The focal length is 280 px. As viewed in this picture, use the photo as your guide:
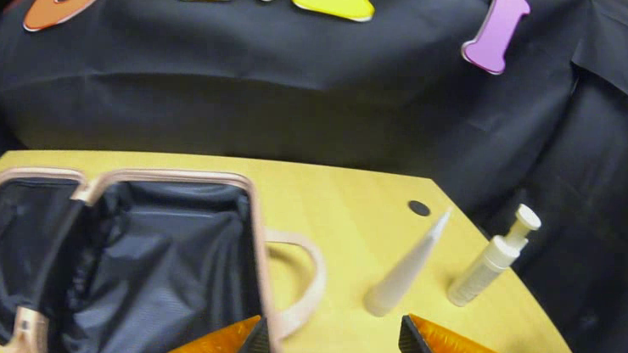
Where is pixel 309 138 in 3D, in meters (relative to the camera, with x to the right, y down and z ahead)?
(-0.010, -0.085, 0.529)

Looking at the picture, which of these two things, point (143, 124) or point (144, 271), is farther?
point (143, 124)

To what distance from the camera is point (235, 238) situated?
327 mm

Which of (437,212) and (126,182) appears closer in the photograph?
(126,182)

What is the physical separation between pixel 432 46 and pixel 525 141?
1.329 ft

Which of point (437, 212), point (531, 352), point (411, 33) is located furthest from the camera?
point (437, 212)

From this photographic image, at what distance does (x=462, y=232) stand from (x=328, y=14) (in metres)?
0.542

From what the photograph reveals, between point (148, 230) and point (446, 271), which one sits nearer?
point (148, 230)

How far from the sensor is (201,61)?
0.392 m

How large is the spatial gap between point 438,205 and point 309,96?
38.5 centimetres

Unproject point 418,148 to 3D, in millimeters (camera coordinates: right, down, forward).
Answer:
(242, -78, 599)

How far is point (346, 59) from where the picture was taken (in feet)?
1.446

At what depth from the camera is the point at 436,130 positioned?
57.5cm

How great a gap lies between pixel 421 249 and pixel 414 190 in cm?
39.1

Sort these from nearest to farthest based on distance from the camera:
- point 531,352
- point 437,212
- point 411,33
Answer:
1. point 531,352
2. point 411,33
3. point 437,212

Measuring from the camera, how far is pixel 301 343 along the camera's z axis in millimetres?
232

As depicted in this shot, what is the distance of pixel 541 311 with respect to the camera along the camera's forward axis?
32.2 cm

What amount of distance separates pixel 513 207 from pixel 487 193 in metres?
0.121

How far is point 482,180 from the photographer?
653 millimetres

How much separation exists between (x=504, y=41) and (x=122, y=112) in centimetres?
80.9

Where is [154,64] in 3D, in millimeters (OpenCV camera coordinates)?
(-275, -227, 369)

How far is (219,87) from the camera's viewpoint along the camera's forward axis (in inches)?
16.82

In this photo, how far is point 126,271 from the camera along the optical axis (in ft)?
0.760
